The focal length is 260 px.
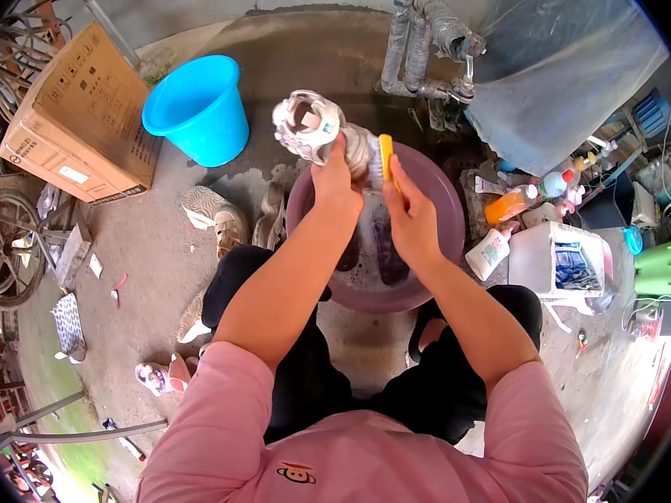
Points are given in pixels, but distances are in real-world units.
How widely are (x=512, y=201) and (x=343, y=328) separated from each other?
1.873ft

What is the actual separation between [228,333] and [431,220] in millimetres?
256

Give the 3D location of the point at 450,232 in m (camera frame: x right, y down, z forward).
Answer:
(0.293, -0.048, 0.610)

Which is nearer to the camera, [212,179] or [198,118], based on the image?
[198,118]

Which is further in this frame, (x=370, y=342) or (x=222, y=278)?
(x=370, y=342)

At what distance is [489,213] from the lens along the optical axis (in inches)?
22.48

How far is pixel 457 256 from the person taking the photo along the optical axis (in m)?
0.602

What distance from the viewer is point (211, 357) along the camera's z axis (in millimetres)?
215

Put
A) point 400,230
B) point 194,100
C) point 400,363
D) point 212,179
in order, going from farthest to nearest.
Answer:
1. point 212,179
2. point 400,363
3. point 194,100
4. point 400,230

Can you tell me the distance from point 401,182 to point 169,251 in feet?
2.706

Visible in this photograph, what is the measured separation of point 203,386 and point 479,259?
1.974 ft

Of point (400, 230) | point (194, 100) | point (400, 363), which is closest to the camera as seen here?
point (400, 230)

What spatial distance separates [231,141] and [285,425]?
0.787m

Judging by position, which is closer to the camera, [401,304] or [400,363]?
[401,304]

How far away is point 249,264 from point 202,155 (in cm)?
64.6

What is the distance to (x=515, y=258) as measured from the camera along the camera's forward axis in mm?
545

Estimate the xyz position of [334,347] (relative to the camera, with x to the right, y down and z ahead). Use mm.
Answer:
(-2, 284, 730)

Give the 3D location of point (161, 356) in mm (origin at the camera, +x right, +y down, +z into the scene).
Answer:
(-618, 385, 713)

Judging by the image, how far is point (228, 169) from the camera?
831mm

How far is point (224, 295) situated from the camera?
0.955 feet

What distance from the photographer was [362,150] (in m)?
0.296

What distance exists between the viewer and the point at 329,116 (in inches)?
10.30

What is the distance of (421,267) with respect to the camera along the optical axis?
281 mm
